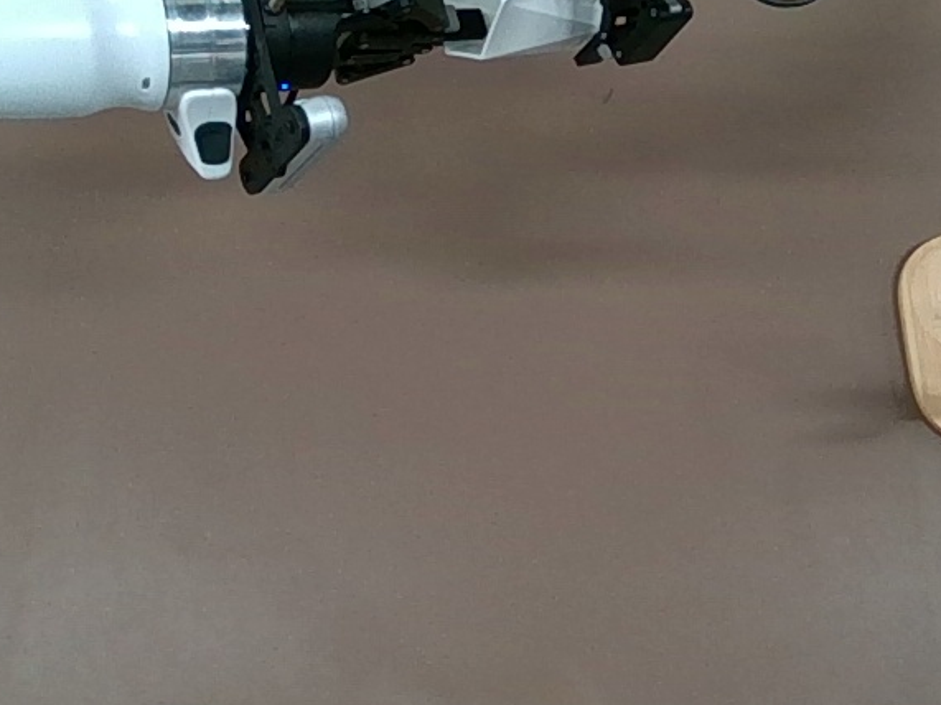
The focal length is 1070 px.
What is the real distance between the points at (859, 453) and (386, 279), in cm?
50.7
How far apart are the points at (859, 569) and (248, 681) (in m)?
0.58
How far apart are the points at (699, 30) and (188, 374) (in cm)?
67.8
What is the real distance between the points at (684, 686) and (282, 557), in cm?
39.5
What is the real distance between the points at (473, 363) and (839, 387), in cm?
36.9
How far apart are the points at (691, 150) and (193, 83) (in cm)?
67.6
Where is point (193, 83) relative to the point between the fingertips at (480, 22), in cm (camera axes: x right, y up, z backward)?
-17.0, -6.3, 13.6
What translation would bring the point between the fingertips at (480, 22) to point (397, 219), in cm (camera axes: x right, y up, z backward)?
-8.7, -13.6, -38.5
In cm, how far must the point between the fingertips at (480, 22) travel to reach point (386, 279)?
42.5
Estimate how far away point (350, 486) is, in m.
1.06
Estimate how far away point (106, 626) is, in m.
1.01
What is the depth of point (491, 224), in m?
1.15
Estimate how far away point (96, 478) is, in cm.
106.8
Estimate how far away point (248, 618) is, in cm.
101.6
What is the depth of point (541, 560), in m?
1.03
